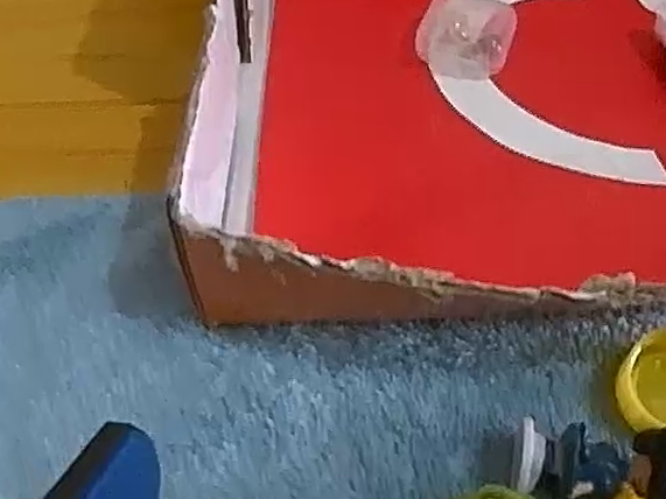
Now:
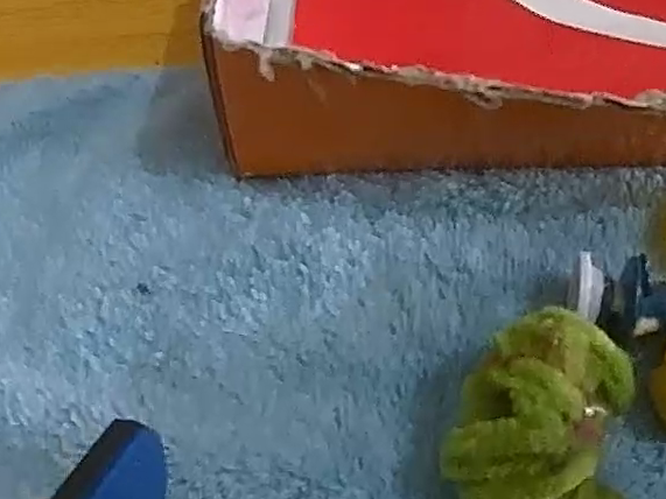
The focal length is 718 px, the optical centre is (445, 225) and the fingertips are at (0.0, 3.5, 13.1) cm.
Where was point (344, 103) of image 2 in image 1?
[304, 286]
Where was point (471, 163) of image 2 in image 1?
[427, 318]
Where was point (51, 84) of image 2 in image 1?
[25, 208]
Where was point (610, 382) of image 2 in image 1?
out of view
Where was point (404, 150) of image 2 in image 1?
[363, 312]
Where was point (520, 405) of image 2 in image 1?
out of view
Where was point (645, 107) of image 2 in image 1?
[589, 299]
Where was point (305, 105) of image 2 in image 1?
[267, 285]
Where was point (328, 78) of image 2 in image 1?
[288, 269]
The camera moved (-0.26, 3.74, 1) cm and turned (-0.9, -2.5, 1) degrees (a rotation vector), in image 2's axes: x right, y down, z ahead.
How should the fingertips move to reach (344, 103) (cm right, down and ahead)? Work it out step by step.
In image 1: (304, 286)
Lens distortion: small
Corrected for the turn = (304, 286) rotated by (0.9, 2.5, -1) degrees = (337, 276)
Parallax in y = 276 − 103 = 173 px
Pixels from centre = 276 − 225 = 51 px
Depth = (focal length × move down − pixels from centre × move ahead) / parallax = (718 × 3.74 − 51 × 1) / 173 = (2685.32 − 51) / 173 = 2634.32 / 173 = 15.2 cm
Right of the camera = (x − centre x) × depth / focal length = (344 − 445) × 15.2 / 718 = -2.1 cm
Down from the camera = (y − centre y) × depth / focal length = (103 − 225) × 15.2 / 718 = -2.6 cm
Offset = (right, down, depth) − fingertips = (-2.1, -2.6, 15.2) − (0.0, 3.5, 13.1) = (-2.1, -6.1, 2.1) cm
Is that point where the fingertips would close? no
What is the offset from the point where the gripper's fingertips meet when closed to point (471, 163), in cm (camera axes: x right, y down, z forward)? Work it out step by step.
In image 1: (427, 318)
Lens distortion: small
Corrected for the turn = (427, 318) rotated by (0.9, 2.5, -1) degrees = (460, 307)
Parallax in y = 307 − 163 = 144 px
Pixels from centre = 307 − 225 = 82 px
Depth = (focal length × move down − pixels from centre × move ahead) / parallax = (718 × 3.74 − 82 × 1) / 144 = (2685.32 − 82) / 144 = 2603.32 / 144 = 18.1 cm
Right of the camera = (x − centre x) × depth / focal length = (471 − 445) × 18.1 / 718 = 0.7 cm
Down from the camera = (y − centre y) × depth / focal length = (163 − 225) × 18.1 / 718 = -1.6 cm
Offset = (right, down, depth) − fingertips = (0.7, -1.6, 18.1) − (0.0, 3.5, 13.1) = (0.7, -5.1, 5.0) cm
Is that point where the fingertips would close? no
